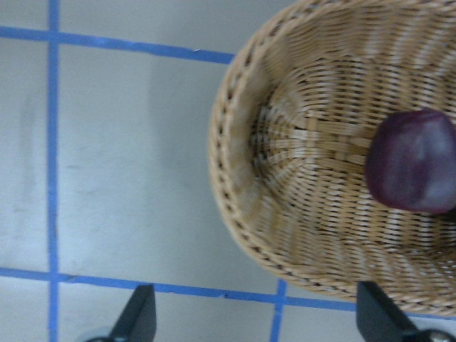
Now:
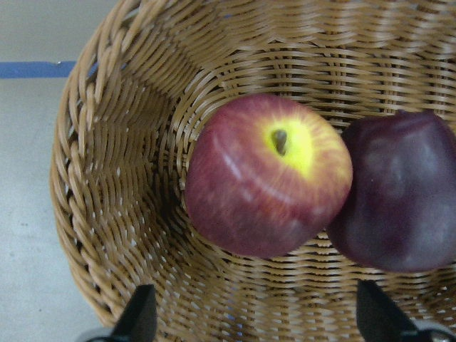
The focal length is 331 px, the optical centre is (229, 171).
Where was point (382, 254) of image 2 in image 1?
[407, 196]
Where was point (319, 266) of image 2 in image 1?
[355, 216]
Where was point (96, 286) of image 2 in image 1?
[223, 193]
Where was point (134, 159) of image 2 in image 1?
[245, 121]
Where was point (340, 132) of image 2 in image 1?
[383, 120]
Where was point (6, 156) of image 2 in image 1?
[151, 110]
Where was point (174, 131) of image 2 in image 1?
[270, 107]
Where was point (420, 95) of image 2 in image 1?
[441, 104]
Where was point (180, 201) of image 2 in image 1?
[267, 157]
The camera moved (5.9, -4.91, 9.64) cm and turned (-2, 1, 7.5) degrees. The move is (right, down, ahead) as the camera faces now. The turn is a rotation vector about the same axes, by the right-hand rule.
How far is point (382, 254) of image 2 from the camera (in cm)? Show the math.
Match in image 1: (407, 196)
Lens distortion: small
With the camera's turn undone = (407, 196) rotated by (2, -1, -7.5) degrees = (400, 161)
Parallax in y = 161 - 254 = -93 px
Pixels from centre = 161 - 171 = -10 px
Depth = (focal length * move down - pixels from centre * move ahead) / parallax = (331 * (-4.91) - (-10) * 9.64) / (-93) = (-1625.21 - (-96.4)) / (-93) = -1528.81 / (-93) = 16.4 cm
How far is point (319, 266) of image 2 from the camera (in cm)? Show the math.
Match in image 1: (355, 216)
Lens distortion: small
With the camera's turn undone = (355, 216) rotated by (2, -1, -7.5) degrees = (352, 188)
Parallax in y = 188 - 266 = -78 px
Pixels from centre = 188 - 171 = 17 px
Depth = (focal length * move down - pixels from centre * move ahead) / parallax = (331 * (-4.91) - 17 * 9.64) / (-78) = (-1625.21 - 163.88) / (-78) = -1789.09 / (-78) = 22.9 cm
